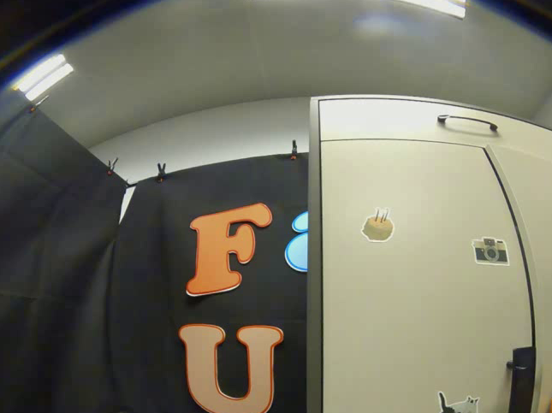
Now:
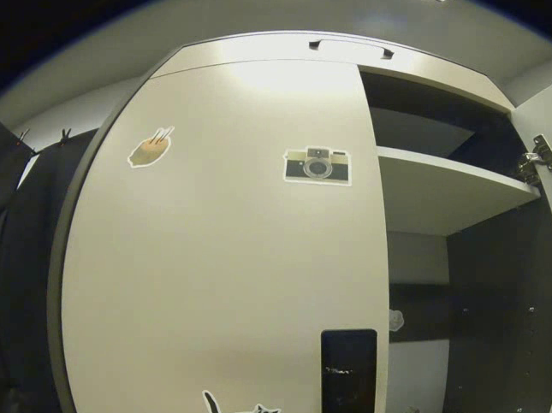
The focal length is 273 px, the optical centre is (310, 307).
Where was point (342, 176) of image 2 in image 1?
[504, 259]
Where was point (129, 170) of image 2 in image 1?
[367, 243]
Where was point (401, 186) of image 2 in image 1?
hidden
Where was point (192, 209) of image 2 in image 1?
[427, 278]
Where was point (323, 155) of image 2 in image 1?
[492, 243]
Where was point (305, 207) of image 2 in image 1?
[489, 280]
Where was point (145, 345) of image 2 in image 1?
[402, 366]
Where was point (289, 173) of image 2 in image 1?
[478, 257]
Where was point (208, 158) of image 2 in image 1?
[427, 242]
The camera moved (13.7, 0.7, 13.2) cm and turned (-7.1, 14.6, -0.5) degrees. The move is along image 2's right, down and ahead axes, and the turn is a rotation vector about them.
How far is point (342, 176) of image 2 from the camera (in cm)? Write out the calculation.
Match in image 1: (504, 259)
Lens distortion: too large to triangulate
Depth ~ 17.4 cm
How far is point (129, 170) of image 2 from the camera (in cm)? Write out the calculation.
Match in image 1: (367, 243)
Lens distortion: too large to triangulate
Depth ~ 16.2 cm
